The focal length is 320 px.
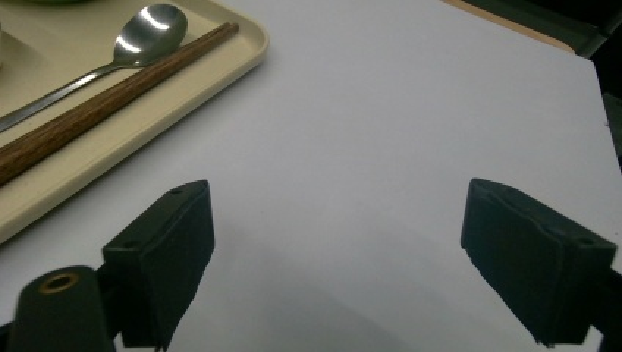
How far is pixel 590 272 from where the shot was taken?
61mm

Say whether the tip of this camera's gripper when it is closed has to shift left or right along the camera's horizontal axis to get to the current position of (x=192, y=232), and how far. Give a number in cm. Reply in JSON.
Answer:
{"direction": "left", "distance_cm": 3.9}

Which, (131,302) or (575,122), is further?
(575,122)

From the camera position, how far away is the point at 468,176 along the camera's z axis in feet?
0.609

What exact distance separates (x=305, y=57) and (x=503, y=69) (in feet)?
0.602

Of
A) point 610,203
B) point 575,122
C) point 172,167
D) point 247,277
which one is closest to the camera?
point 247,277

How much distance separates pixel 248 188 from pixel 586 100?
306 mm

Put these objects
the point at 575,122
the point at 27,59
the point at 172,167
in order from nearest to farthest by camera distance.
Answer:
the point at 172,167
the point at 27,59
the point at 575,122

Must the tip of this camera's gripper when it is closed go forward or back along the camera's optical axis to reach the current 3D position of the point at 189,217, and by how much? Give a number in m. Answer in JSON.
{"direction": "back", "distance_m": 0.033}

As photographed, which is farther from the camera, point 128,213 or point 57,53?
point 57,53

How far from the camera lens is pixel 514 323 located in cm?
13.5

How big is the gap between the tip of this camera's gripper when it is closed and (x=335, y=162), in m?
0.062

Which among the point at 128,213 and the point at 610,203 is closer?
the point at 128,213

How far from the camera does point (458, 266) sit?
0.482ft

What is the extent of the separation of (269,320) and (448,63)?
24.9 centimetres

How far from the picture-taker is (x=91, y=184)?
0.137 m

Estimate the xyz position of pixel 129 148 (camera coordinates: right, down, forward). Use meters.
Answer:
(-0.080, -0.012, 0.140)

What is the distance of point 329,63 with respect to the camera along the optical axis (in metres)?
0.232

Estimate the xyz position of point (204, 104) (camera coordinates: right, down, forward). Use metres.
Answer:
(-0.060, -0.040, 0.181)

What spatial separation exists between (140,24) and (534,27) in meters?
1.688

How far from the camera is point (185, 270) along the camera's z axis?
7.6cm

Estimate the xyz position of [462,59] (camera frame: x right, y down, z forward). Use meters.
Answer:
(0.134, -0.102, 0.279)

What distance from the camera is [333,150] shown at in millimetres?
178

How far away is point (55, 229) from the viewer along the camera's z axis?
0.404ft

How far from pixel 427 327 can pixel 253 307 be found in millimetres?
70

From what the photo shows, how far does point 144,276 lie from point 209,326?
0.062 m

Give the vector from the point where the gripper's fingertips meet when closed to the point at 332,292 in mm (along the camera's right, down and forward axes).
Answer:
(0, 41, 16)
